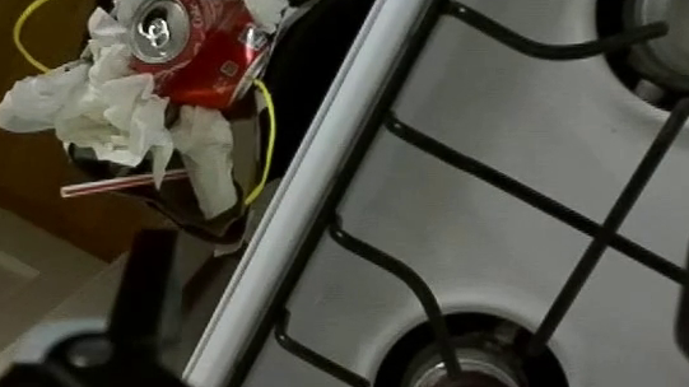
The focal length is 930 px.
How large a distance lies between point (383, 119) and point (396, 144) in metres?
0.016

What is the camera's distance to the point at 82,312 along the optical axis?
3.084ft

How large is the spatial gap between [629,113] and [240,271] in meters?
0.213

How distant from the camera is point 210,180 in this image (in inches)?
29.66

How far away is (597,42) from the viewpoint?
42.5 cm

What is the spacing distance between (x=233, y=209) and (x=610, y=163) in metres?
0.375

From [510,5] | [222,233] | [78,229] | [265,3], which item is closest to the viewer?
[510,5]

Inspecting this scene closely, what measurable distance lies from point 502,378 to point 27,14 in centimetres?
105.9

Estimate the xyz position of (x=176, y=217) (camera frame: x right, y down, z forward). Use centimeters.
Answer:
(-14.0, 2.0, 76.6)

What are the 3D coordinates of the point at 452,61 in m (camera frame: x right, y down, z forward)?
(0.051, -0.064, 0.455)

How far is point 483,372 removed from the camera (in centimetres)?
47.9

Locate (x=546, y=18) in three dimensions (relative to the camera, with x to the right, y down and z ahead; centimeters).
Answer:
(9.4, -8.2, 44.7)

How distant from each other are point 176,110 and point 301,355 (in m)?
0.323

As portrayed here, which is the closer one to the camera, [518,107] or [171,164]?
[518,107]

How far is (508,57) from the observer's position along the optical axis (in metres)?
0.453

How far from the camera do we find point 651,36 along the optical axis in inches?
16.48

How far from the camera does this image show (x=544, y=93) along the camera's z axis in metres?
0.455

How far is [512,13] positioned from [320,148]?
0.364 ft

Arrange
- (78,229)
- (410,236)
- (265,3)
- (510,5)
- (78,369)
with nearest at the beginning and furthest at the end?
1. (78,369)
2. (510,5)
3. (410,236)
4. (265,3)
5. (78,229)

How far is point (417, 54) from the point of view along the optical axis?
1.484 ft

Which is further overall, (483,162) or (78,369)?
(483,162)

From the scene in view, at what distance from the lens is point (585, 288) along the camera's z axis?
0.484 meters
